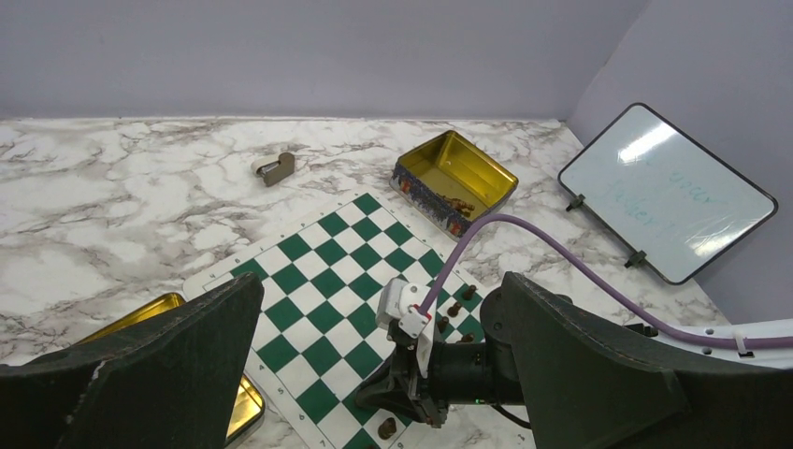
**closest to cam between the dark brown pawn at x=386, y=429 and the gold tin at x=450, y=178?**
dark brown pawn

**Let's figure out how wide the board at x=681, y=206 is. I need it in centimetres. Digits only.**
29.5

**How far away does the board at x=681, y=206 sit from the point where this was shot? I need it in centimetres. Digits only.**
72.1

